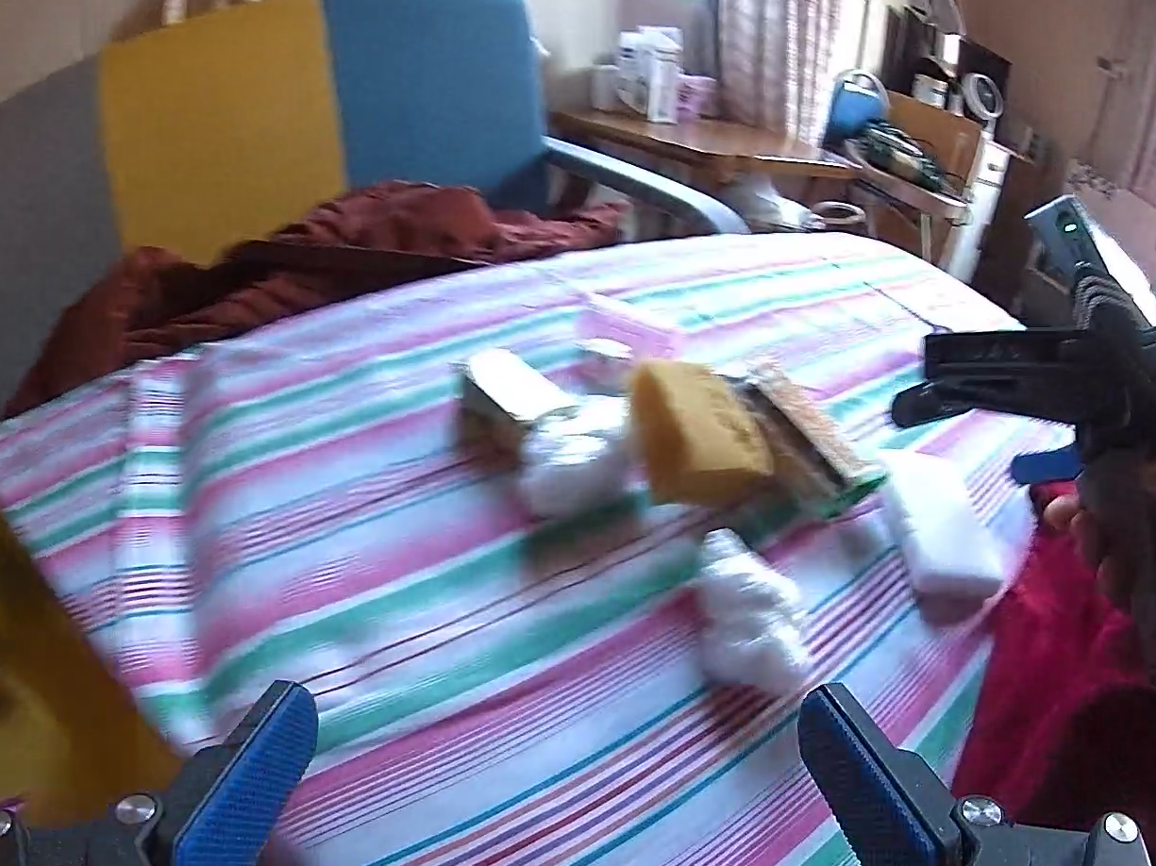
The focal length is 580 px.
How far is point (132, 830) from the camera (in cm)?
5.6
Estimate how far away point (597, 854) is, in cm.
16.7
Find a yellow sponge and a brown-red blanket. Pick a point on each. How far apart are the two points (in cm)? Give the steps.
Yellow sponge: pixel (703, 447), depth ~ 24.1 cm
Brown-red blanket: pixel (389, 234), depth ~ 51.2 cm
Offset across the image ~ 33.8 cm
Depth offset = 51.2 - 24.1 = 27.1 cm
Total distance = sqrt(offset across the image**2 + depth offset**2) = sqrt(33.8**2 + 27.1**2) = 43.3 cm
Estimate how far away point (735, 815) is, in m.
0.176
